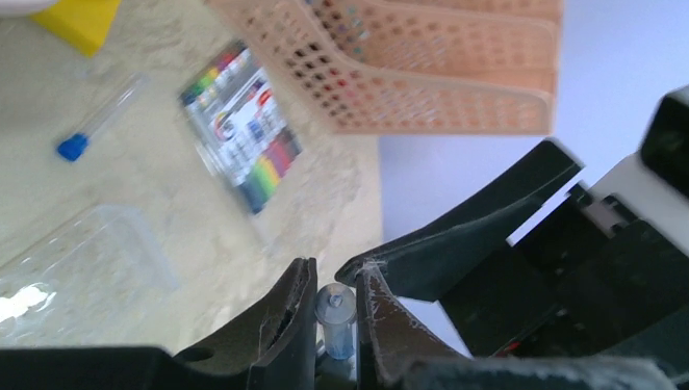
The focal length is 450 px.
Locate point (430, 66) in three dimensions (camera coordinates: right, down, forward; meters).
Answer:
(0.104, -0.156, 0.537)

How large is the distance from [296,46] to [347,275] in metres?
0.298

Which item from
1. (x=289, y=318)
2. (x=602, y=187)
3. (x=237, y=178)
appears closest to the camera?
(x=289, y=318)

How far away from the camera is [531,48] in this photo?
1.544 ft

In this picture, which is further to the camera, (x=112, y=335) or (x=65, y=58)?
(x=112, y=335)

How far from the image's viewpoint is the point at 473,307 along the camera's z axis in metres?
0.217

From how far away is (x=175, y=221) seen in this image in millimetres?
378

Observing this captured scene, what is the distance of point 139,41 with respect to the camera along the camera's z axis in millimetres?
337

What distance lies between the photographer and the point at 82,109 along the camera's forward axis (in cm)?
30.2

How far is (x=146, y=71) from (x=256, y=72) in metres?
0.115

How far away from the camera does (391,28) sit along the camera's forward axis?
489 mm

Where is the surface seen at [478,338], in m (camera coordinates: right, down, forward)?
(0.064, 0.068, 0.211)

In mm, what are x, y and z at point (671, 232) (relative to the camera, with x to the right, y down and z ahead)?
(138, 16, 182)

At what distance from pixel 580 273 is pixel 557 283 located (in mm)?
12

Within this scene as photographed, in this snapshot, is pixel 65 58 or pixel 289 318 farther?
pixel 65 58

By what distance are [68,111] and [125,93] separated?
4.5 cm

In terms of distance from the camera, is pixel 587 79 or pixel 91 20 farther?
pixel 587 79

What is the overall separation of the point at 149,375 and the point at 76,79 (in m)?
0.321

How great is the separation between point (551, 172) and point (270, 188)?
31.6 cm

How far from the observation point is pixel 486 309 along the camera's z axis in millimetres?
212

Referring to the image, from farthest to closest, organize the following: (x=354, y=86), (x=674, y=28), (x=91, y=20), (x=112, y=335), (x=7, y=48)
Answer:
(x=674, y=28) > (x=354, y=86) > (x=112, y=335) > (x=91, y=20) > (x=7, y=48)

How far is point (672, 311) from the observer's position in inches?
6.44

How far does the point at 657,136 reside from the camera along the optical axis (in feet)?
0.611
